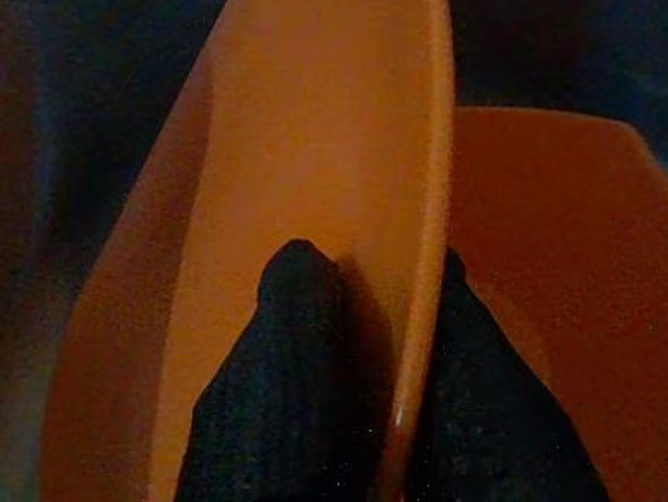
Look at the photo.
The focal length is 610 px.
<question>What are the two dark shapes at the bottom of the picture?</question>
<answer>They are the fingers of my gripper.</answer>
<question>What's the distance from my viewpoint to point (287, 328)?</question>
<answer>Maybe 7.1 centimetres.</answer>
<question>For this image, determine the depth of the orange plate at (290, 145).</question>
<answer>That's 13.5 centimetres.</answer>
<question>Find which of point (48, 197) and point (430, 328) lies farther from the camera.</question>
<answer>The more distant is point (48, 197).</answer>
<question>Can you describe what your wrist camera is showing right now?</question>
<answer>I see my two dark gripper fingers reaching up from the bottom, on either side of the rim of an orange dish-like object. Another reddish-orange object sits on the right, and the background is dark and dimly lit.</answer>
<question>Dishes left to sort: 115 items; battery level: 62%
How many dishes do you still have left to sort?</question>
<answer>115 items</answer>
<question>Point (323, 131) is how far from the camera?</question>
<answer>That's 12.2 centimetres.</answer>
